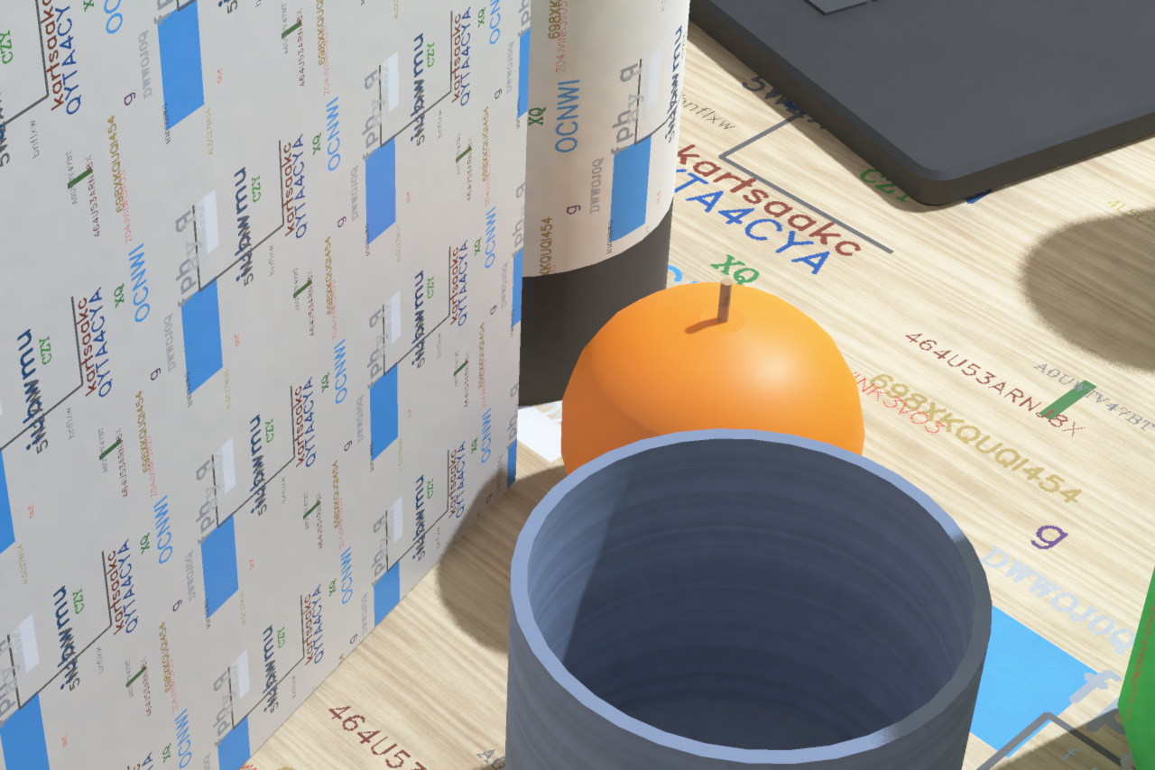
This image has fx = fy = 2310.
Is the point at 824,440 nearer the camera than the point at 579,728, or is it the reverse?
The point at 579,728

Looking at this photo, what's the depth of the point at 742,512?
Roughly 46.1 cm

Estimate depth: the point at 636,480.
Roughly 44.9 cm

